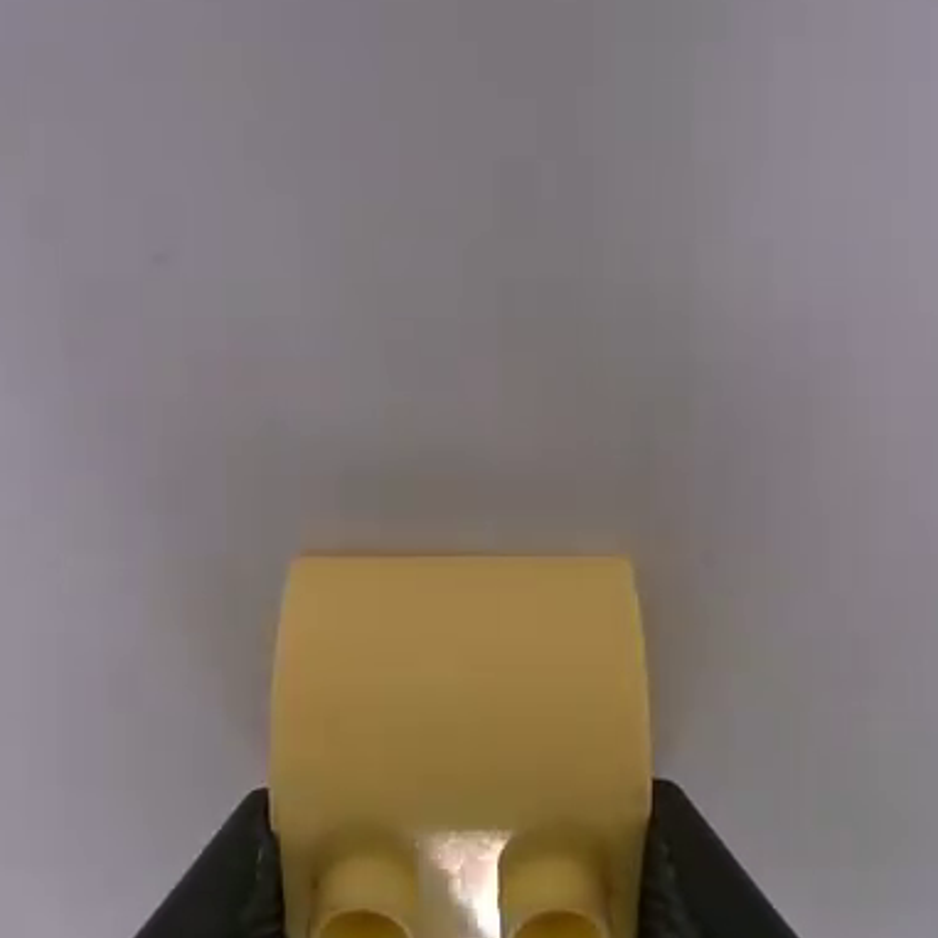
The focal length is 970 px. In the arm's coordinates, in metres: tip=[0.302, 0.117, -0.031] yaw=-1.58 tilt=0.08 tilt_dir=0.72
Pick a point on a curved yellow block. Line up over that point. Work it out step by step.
Curved yellow block: pixel (459, 700)
Spot straight below the gripper: (467, 840)
Offset right in the image ~ 0.000 m
Offset up in the image ~ 0.021 m
Image right, in the arm's axes = (cos(yaw), sin(yaw)) = (cos(-1.58), sin(-1.58)) = (-0.009, -1.000)
Image up, in the arm's axes = (-sin(yaw), cos(yaw)) = (1.000, -0.009)
Move = offset right * image right + offset up * image up = 0.000 * (-0.009, -1.000) + 0.021 * (1.000, -0.009) = (0.021, 0.000) m
New position = tip + move = (0.302, 0.117) + (0.021, 0.000) = (0.323, 0.117) m
Distance to move = sqrt(0.021**2 + 0.000**2) = 0.021 m
Lined up before moving (within 0.02 m)? 0.021 >= 0.02, so no
